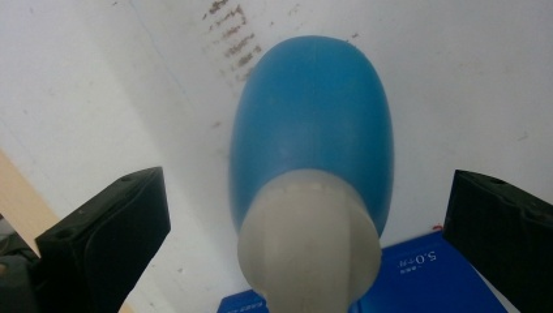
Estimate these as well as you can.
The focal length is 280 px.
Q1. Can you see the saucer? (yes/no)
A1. No

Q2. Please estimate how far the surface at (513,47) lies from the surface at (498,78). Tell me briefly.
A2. approx 2.3 centimetres

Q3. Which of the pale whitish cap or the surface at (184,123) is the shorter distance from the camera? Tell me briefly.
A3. The pale whitish cap is nearer the lens.

